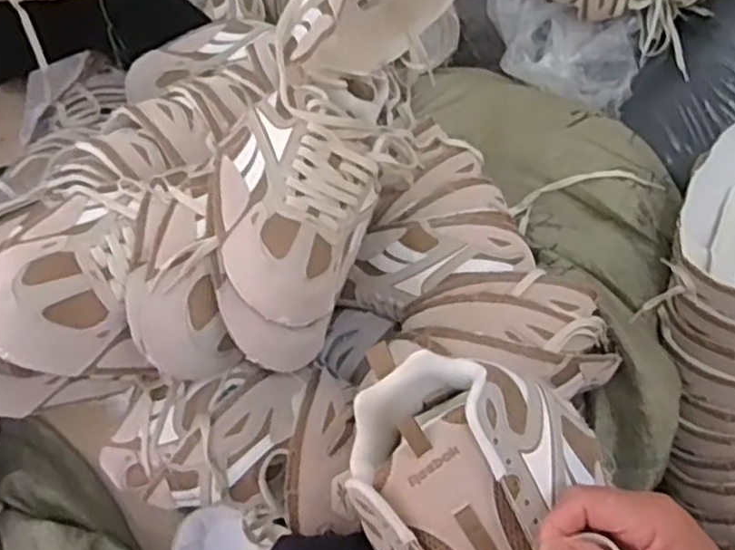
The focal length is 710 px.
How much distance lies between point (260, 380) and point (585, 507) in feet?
1.089

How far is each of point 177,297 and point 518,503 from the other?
300mm

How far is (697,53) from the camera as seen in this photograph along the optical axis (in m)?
0.946

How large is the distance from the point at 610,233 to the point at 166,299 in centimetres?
45.9

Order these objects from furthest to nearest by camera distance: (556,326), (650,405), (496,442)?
(650,405) → (556,326) → (496,442)

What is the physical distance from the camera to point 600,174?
0.766 metres

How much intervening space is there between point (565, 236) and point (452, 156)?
6.21 inches

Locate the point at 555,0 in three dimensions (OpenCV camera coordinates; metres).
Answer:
(0.273, -0.394, 1.005)

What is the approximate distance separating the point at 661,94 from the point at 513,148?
283 millimetres

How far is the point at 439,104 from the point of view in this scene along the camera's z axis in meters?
0.924

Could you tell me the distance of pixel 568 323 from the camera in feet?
1.924

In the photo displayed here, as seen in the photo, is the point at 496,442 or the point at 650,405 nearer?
the point at 496,442

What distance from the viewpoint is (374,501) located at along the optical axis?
407 millimetres

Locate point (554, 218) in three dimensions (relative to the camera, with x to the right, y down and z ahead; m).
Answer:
(0.208, -0.062, 0.769)

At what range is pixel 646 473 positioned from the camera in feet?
2.213

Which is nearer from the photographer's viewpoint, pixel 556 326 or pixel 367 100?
pixel 556 326

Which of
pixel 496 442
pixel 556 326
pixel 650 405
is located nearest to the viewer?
pixel 496 442

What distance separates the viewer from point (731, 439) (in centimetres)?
67.5

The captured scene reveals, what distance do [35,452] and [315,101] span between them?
562mm

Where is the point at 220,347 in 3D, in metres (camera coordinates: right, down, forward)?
(-0.113, 0.057, 0.563)

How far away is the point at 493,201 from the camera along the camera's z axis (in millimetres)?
688

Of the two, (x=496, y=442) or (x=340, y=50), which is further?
(x=340, y=50)

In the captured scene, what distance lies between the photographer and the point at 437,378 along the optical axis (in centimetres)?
45.4
